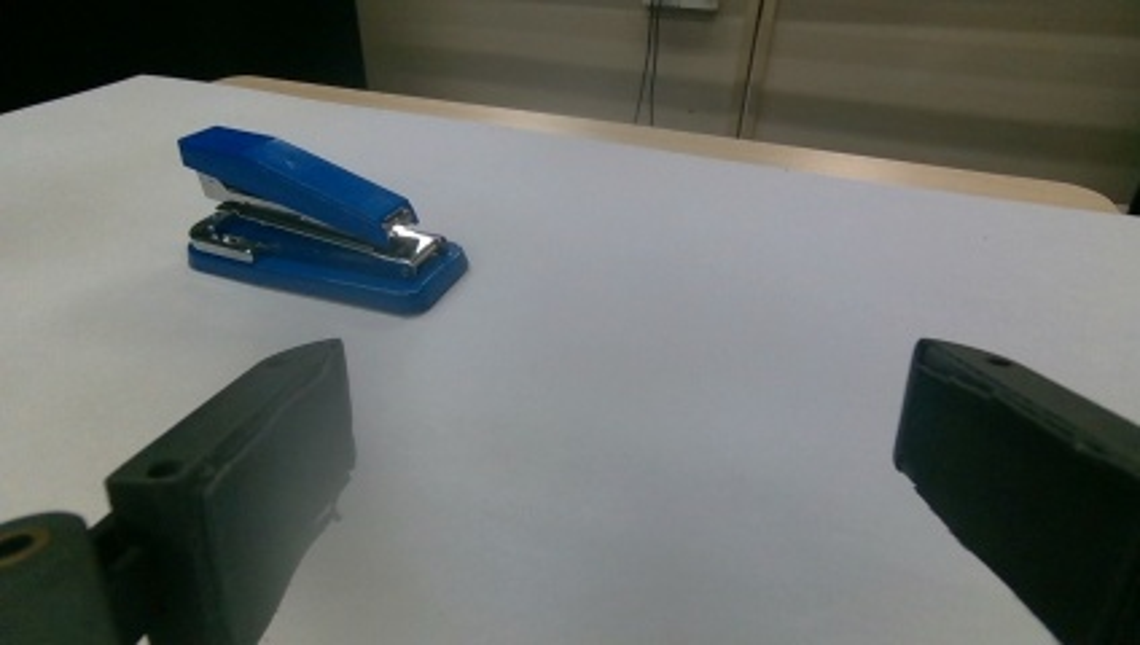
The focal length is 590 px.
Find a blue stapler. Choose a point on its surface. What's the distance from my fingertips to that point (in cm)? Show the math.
Where the fingertips would meet: pixel (615, 355), depth ≈ 11.2 cm
Blue stapler: pixel (307, 232), depth ≈ 26.0 cm
Ahead = object depth − fingertip depth = 26.0 − 11.2 = 14.8 cm
Right of the fingertips ≈ -12.5 cm
Down from the fingertips ≈ -4.6 cm
Straight-line distance = √(ahead² + right² + down²) = √(14.8² + (-12.5)² + (-4.6)²) = 19.9 cm
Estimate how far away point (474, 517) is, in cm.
17.2
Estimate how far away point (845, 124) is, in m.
1.355
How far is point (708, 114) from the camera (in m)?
1.428
